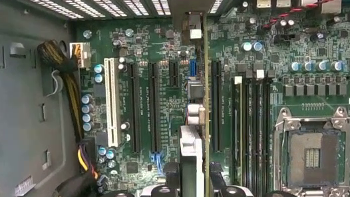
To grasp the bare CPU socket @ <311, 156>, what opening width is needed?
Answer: 5.0 centimeters
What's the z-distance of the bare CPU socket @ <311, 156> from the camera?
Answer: 26.2 centimeters
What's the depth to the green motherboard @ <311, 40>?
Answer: 25.4 centimeters
